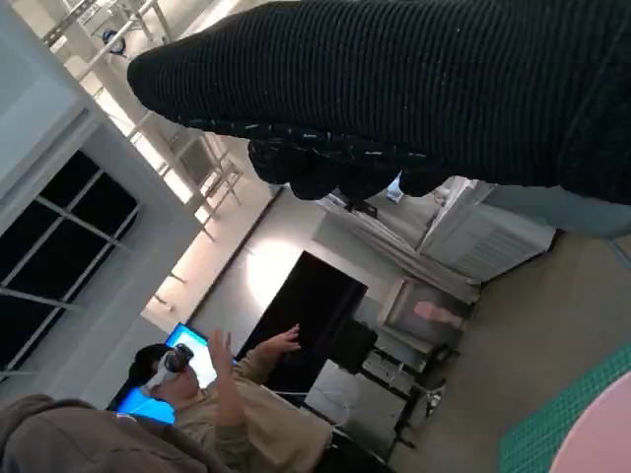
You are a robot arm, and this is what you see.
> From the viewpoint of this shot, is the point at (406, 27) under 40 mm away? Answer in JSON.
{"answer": false}
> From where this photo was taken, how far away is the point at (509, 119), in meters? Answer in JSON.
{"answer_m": 0.062}
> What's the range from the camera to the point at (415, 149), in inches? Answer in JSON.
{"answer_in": 2.8}
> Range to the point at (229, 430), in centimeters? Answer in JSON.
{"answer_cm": 103.6}
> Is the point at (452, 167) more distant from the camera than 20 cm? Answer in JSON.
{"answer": false}
